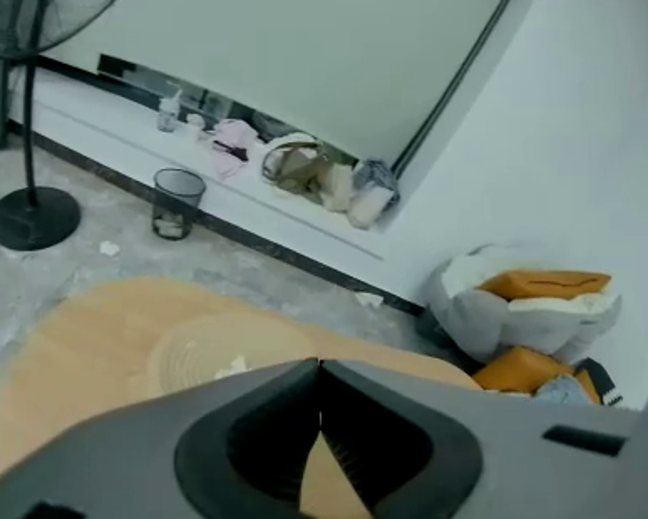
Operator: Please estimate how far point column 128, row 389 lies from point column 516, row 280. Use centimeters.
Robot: That's roughly 109.2 cm.
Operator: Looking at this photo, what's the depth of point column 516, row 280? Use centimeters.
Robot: 79.8 cm from the camera.
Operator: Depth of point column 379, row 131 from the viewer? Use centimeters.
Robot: Somewhere near 118.8 cm.
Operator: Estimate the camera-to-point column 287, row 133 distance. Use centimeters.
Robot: Estimated at 118.1 cm.
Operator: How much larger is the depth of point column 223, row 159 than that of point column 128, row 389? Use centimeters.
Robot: Close to 76.8 cm.
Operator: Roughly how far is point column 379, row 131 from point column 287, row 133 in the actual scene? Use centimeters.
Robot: My estimate is 47.5 cm.
